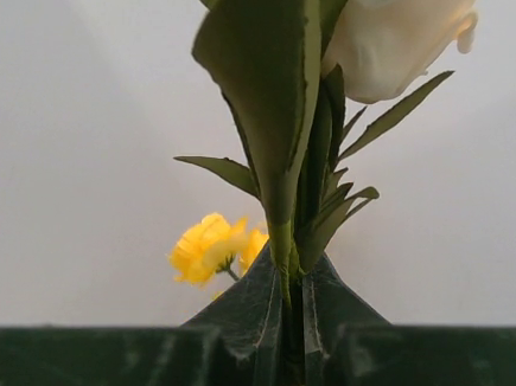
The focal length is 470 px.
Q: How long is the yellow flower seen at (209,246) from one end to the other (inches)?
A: 2.4 in.
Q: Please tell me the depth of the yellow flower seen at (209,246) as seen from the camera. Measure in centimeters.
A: 31.6 cm.
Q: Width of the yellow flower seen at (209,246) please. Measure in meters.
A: 0.036 m.
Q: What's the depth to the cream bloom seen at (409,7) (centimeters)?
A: 9.9 cm.
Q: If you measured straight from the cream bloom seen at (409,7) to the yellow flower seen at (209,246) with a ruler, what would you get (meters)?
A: 0.245 m.
